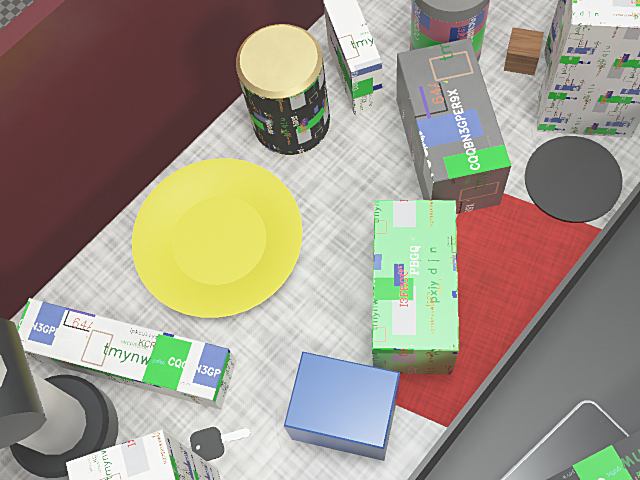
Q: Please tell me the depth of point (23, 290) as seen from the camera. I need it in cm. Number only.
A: 93.4
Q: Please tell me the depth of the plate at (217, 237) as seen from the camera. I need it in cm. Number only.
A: 78.5
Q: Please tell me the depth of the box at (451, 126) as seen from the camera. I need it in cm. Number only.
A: 72.6
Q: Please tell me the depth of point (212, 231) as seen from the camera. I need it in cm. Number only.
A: 78.8
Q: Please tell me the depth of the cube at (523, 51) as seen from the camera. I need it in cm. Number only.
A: 80.6
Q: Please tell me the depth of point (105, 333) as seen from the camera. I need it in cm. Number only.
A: 71.8
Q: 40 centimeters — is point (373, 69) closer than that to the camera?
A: Nope
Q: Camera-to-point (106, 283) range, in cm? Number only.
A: 78.1
